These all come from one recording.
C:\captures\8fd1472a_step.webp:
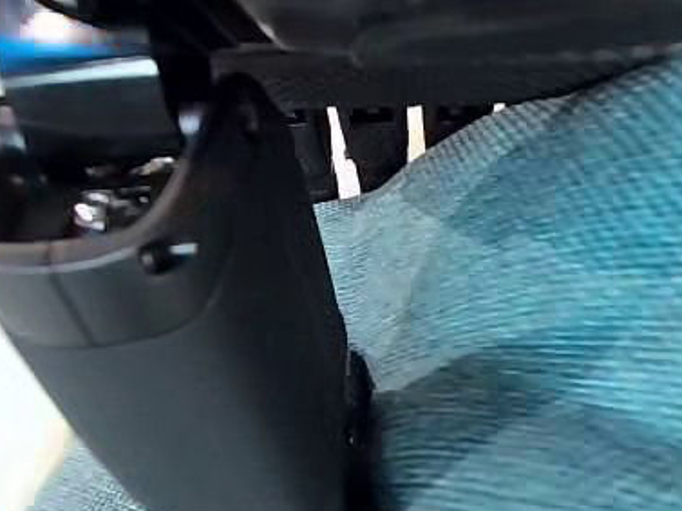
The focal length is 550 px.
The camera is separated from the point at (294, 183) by 6.5 centimetres.
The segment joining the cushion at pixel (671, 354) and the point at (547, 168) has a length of 3.3 centimetres.
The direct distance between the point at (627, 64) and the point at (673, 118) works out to 1.2 centimetres.
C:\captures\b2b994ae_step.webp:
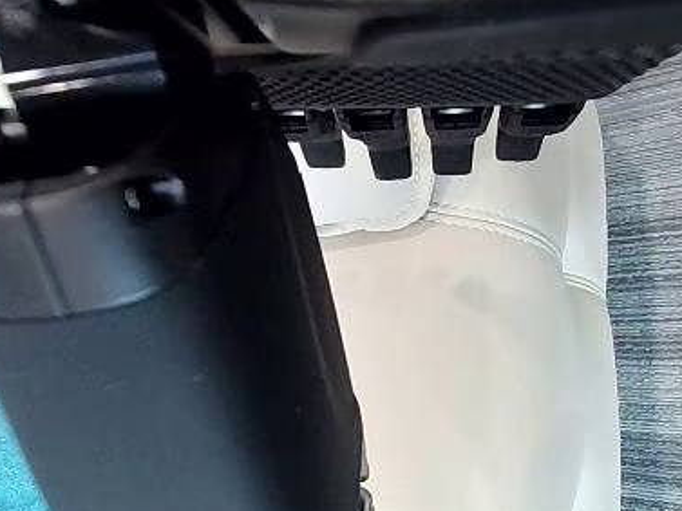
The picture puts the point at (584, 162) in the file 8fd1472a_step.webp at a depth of 7.3 centimetres.
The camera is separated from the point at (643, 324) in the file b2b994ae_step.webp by 56.3 centimetres.
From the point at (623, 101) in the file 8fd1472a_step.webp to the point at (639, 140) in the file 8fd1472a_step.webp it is 0.6 centimetres.
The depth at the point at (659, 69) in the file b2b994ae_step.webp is 60.4 centimetres.
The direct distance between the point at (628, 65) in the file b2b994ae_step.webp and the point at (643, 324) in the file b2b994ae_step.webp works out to 58.7 centimetres.
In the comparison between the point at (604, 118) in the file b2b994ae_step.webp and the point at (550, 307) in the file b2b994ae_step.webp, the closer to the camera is the point at (550, 307) in the file b2b994ae_step.webp.
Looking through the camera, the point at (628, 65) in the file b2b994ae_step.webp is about 6.4 centimetres away.
